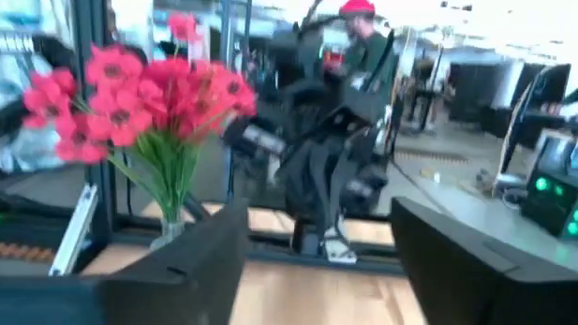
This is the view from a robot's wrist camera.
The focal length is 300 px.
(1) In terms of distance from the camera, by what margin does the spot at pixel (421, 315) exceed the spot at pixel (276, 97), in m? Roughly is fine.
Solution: About 0.15 metres
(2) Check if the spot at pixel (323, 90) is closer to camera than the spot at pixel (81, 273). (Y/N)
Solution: Y
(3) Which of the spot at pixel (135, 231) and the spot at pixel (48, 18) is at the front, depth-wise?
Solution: The spot at pixel (135, 231)
